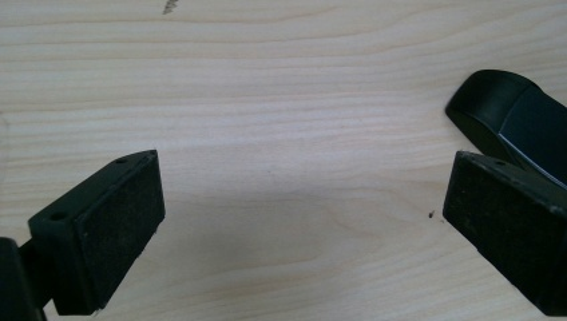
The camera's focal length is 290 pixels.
closest to cam between point (411, 35) and point (261, 201)? -> point (261, 201)
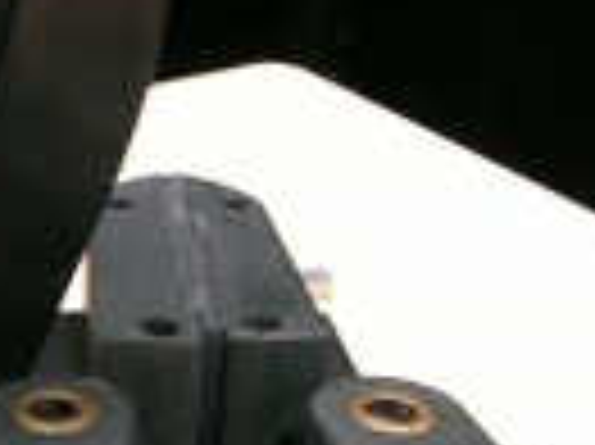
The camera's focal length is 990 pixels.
closest to cam between point (583, 65) and point (406, 329)? -> point (406, 329)
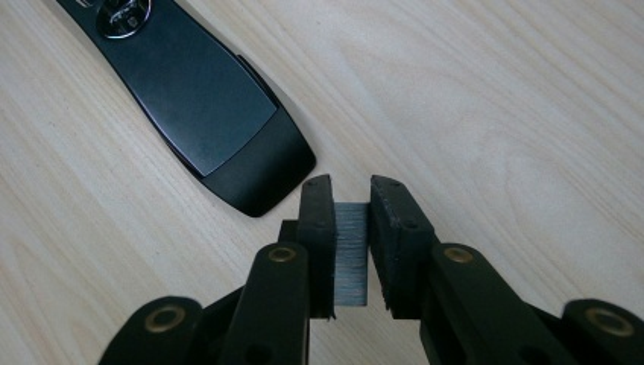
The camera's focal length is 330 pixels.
closest to cam between point (296, 285) and point (17, 257)? -> point (296, 285)
